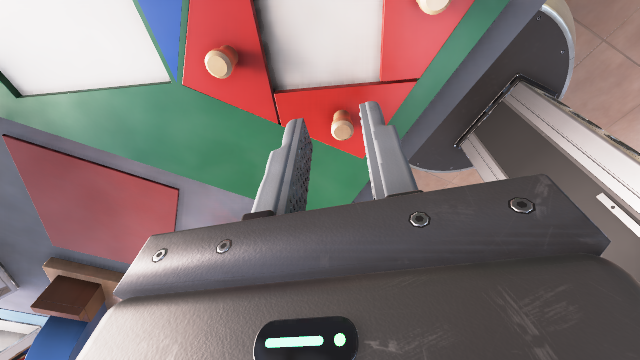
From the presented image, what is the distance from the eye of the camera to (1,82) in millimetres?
177

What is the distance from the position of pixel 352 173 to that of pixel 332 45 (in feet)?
0.326

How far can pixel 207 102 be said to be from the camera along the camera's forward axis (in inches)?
7.07

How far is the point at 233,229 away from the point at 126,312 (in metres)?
0.030

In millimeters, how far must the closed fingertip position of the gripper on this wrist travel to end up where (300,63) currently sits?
50

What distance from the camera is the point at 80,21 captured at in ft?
0.506

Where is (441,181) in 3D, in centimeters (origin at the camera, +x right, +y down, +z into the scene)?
(57.2, 0.7, 120.1)

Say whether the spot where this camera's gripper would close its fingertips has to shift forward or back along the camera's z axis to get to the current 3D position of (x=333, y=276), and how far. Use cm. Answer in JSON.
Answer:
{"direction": "back", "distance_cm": 9.3}

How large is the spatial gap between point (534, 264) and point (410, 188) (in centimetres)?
4.1

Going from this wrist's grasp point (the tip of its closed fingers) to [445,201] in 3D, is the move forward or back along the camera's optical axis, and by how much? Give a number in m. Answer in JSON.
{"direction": "back", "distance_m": 0.089}

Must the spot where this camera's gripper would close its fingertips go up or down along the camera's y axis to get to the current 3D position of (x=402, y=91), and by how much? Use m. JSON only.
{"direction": "up", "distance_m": 0.026}

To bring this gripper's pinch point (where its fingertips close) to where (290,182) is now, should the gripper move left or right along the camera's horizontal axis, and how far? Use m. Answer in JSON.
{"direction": "left", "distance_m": 0.021}

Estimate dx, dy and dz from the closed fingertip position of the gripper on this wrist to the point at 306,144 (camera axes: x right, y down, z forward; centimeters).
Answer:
(-1.6, 1.2, -1.0)

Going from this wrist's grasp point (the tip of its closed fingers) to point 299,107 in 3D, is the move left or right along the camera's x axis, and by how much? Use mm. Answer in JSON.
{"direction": "left", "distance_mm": 23}

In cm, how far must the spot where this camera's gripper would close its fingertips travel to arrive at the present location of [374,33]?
6.0

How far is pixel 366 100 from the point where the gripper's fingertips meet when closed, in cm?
3.9

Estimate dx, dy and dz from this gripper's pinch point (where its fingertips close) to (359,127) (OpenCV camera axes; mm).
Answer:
(20, -7, 37)

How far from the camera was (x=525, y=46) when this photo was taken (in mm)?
590

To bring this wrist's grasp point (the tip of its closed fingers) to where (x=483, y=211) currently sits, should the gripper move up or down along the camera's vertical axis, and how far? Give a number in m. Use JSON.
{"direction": "down", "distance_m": 0.039}

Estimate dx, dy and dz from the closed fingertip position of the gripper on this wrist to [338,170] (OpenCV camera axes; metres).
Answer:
(0.007, 0.024, 0.065)
